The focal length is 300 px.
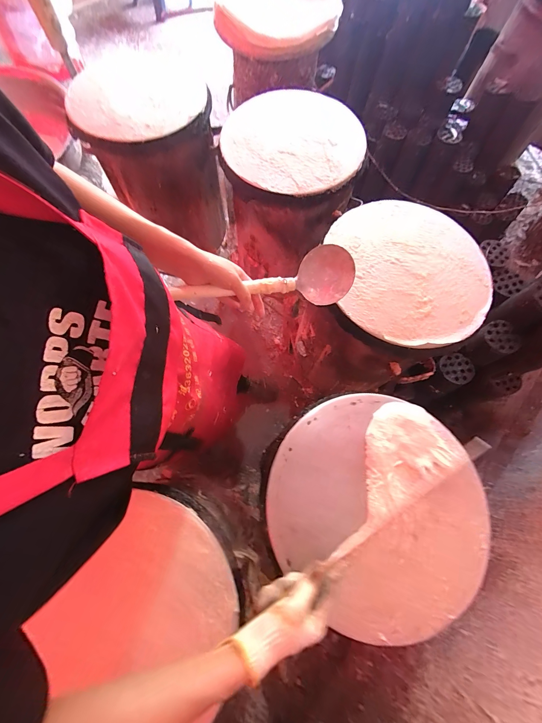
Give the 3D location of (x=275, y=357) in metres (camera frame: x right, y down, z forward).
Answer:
(0.025, -0.018, 1.508)

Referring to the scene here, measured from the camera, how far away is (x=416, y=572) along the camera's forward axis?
0.473 meters

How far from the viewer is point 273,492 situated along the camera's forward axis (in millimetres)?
505

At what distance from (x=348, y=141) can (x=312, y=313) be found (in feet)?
1.532

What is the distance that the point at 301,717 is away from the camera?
38.44 inches

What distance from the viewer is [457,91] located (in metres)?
1.302

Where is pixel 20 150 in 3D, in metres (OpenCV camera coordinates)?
(-0.169, -0.142, 0.200)

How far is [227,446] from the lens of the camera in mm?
1340

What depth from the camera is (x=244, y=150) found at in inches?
30.94

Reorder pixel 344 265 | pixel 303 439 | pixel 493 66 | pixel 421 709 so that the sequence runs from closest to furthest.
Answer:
1. pixel 344 265
2. pixel 303 439
3. pixel 421 709
4. pixel 493 66

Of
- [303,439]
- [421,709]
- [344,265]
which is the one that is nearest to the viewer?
[344,265]

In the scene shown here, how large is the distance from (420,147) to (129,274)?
5.304 feet

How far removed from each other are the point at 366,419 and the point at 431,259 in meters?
0.409

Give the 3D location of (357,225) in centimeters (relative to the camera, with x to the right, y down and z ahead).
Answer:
(20.5, -32.0, 70.0)

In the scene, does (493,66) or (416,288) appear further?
(493,66)

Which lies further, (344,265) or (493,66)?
(493,66)

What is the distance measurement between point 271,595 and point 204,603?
0.126 meters

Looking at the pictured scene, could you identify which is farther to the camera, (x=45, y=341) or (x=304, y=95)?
(x=304, y=95)

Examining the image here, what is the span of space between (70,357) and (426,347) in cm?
60.5

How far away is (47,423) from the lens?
0.228m

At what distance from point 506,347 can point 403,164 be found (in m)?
1.099

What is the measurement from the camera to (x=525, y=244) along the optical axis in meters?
1.897

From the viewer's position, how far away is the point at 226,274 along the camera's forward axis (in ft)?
1.373
